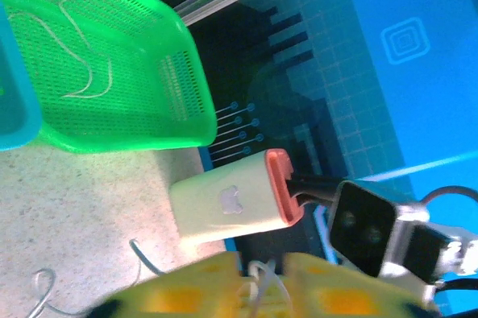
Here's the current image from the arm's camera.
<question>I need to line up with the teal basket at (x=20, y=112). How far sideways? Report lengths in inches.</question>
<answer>8.1 in left</answer>
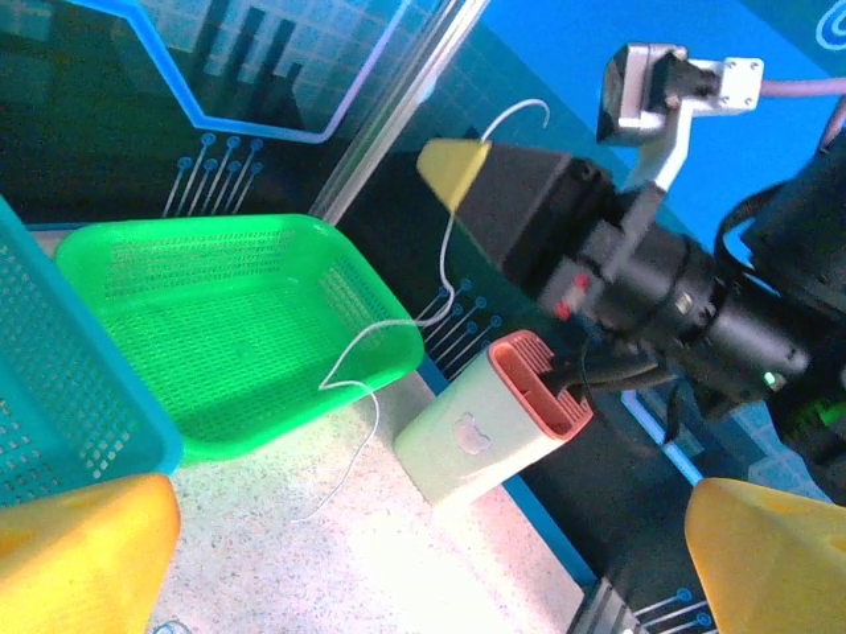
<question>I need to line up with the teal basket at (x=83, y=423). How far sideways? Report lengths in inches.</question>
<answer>11.1 in left</answer>
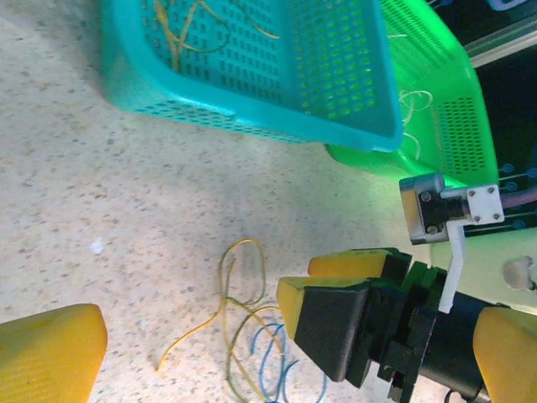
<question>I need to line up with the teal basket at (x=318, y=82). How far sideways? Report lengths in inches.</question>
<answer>1.1 in right</answer>
